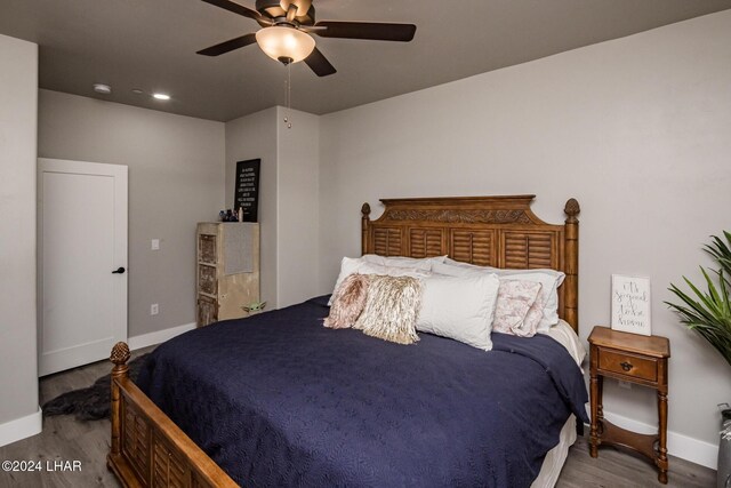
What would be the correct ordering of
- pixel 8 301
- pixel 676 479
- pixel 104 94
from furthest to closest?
pixel 104 94 > pixel 8 301 > pixel 676 479

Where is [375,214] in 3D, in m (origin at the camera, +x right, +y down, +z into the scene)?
(0.10, -0.30, 3.93)

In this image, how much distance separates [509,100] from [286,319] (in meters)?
2.33

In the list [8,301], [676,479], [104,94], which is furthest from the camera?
[104,94]

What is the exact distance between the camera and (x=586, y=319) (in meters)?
2.68

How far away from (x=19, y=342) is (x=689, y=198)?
14.4 feet

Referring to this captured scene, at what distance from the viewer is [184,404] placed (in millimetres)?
1888

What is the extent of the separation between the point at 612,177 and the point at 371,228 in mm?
2071

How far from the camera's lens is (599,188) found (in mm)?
2605

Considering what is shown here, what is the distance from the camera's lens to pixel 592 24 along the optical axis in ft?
7.59

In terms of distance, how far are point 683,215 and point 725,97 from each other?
2.22 ft

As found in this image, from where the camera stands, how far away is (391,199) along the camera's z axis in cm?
372

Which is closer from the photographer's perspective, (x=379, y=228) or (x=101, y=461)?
(x=101, y=461)

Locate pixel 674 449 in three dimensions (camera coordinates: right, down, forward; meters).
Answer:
(1.89, 1.26, 2.39)

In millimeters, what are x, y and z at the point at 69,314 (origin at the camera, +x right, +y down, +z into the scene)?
(-2850, 681, 3754)

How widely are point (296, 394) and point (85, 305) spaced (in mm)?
3362

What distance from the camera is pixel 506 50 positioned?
2.68 meters

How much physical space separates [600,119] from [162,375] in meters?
3.10

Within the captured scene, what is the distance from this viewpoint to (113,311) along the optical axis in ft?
13.3

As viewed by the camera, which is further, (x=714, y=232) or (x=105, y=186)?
(x=105, y=186)

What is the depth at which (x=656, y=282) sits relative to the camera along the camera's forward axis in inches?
95.3

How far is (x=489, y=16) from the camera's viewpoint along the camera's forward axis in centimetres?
222
